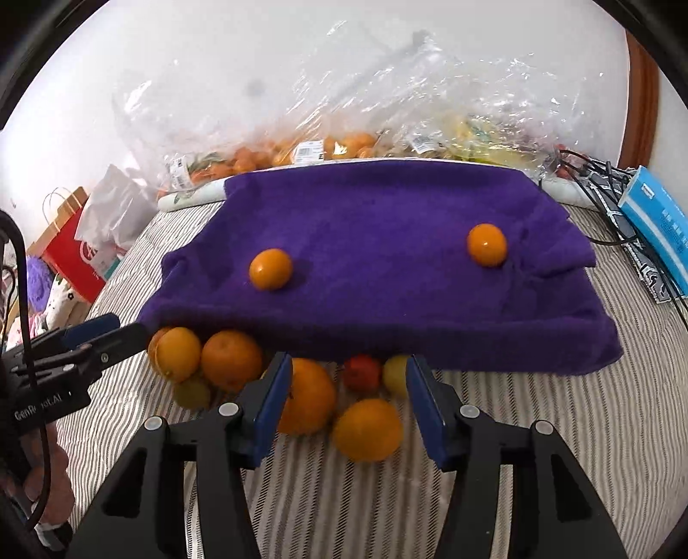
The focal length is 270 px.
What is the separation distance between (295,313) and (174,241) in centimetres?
28.0

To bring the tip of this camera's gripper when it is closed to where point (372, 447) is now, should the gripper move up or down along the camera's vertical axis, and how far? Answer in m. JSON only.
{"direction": "down", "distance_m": 0.037}

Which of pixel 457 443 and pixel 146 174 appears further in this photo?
pixel 146 174

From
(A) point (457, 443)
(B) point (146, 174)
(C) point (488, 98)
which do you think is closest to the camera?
(A) point (457, 443)

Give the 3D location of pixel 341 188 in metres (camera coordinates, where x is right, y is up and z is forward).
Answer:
(-0.009, 0.115, 0.279)

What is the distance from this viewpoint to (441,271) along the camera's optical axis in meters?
0.20

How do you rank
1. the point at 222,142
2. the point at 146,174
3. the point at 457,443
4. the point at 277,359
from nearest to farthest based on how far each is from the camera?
the point at 457,443, the point at 277,359, the point at 146,174, the point at 222,142

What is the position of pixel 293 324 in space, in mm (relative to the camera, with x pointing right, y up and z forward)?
(-32, -18, 148)

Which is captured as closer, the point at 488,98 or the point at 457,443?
the point at 457,443

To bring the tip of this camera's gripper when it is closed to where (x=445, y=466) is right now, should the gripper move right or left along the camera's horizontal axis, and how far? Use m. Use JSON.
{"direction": "right", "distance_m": 0.027}

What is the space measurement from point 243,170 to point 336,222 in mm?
223

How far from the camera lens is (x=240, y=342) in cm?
15.1

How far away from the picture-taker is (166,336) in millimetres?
138

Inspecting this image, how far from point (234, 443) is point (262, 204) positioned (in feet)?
0.89

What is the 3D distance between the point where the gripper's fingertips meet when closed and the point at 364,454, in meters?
0.05

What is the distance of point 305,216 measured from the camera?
0.881 feet

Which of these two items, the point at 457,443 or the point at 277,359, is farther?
the point at 277,359

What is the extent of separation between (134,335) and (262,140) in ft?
1.26

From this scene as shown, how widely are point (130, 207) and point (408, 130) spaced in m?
0.55

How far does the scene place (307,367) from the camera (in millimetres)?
130

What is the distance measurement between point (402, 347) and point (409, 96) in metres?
0.34

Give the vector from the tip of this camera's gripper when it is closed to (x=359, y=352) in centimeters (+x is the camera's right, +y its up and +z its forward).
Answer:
(0.5, 0.2, 2.0)

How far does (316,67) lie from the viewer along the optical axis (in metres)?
0.28

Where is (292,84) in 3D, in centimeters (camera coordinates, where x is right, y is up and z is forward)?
(-8.7, 31.6, 30.4)

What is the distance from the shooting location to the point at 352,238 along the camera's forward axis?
0.773ft

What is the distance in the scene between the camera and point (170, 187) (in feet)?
1.08

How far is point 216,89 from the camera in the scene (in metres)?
0.28
